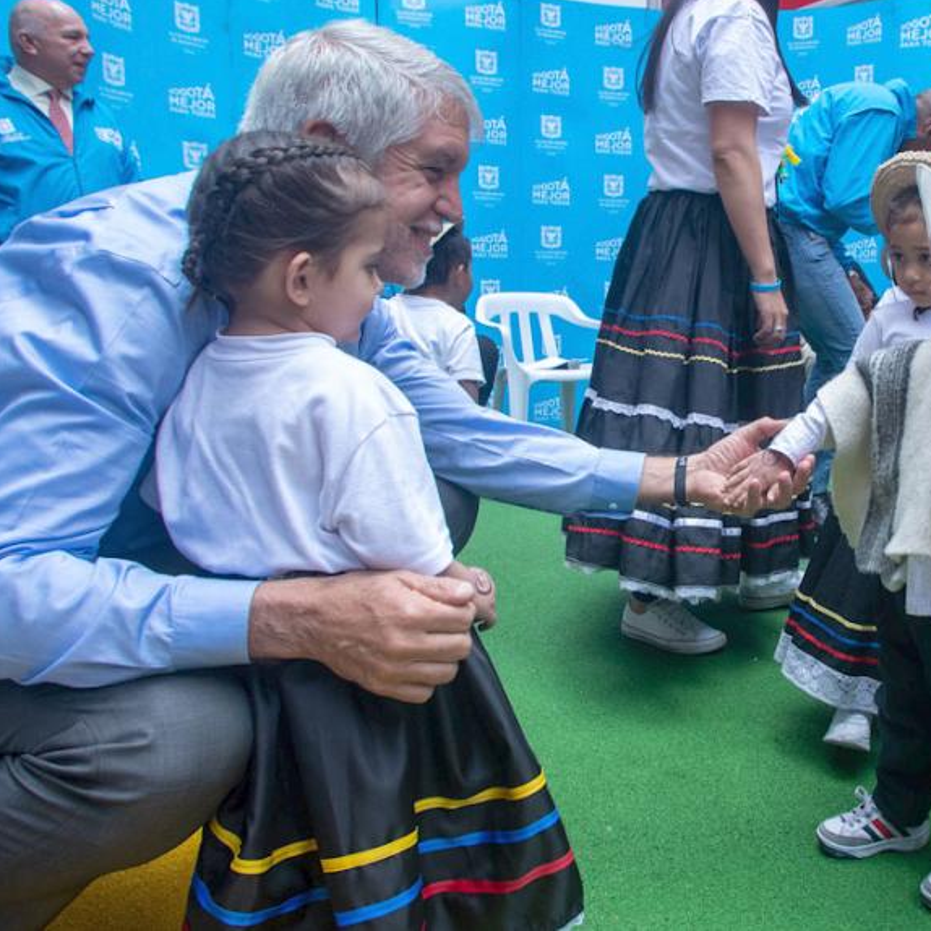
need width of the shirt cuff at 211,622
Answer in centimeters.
Approximately 9.7 centimeters.
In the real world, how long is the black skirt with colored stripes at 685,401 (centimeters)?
Looks like 76.2 centimeters.
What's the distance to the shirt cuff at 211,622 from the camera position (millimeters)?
The depth is 1569 millimeters.
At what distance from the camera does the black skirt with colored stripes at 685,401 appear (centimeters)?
It's 278.6 centimeters away.
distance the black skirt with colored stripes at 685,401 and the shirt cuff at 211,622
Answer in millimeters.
Roughly 1407 millimeters in a straight line.
